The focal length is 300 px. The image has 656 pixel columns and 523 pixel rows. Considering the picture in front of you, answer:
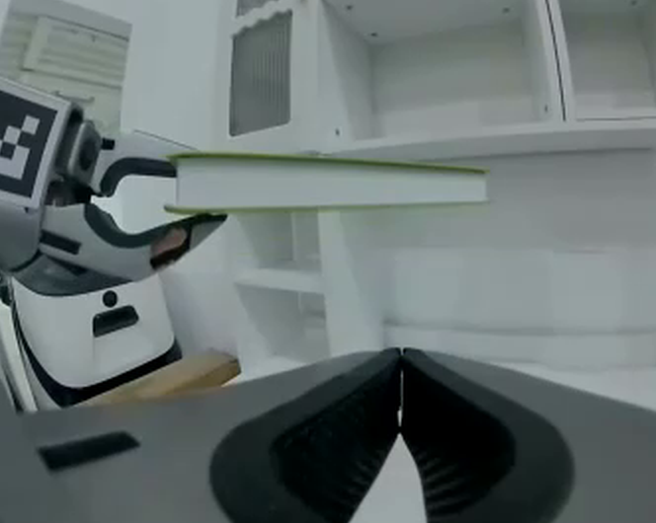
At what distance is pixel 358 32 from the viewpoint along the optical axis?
577 mm

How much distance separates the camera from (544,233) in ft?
1.765

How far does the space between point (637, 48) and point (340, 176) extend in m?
0.757

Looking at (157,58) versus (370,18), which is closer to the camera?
(370,18)

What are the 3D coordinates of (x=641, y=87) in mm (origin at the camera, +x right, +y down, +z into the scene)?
(647, -342, 336)

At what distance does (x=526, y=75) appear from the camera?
466 mm

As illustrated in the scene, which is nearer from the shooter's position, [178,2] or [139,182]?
[178,2]

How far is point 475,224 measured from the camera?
621 mm

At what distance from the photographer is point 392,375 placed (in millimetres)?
104

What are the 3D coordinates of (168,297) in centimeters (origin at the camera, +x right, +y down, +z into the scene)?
(-77.8, 19.0, 146.3)

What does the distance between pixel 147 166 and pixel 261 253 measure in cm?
59.4

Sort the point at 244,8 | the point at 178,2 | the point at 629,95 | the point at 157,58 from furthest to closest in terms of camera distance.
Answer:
the point at 157,58, the point at 178,2, the point at 244,8, the point at 629,95

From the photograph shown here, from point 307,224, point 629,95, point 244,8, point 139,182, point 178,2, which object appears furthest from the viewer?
point 139,182

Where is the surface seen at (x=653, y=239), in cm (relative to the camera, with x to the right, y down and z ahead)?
(67.4, -0.9, 40.2)

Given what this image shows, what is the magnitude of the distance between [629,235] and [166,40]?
6.383 feet

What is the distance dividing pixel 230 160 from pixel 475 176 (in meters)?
0.194

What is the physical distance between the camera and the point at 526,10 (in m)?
0.343

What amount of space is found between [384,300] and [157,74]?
59.72 inches

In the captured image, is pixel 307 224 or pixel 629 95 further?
pixel 307 224

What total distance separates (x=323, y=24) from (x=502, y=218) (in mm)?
565

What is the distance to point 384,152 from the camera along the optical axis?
51.2 cm

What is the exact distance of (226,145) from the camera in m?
0.634

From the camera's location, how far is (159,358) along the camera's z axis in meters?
1.111
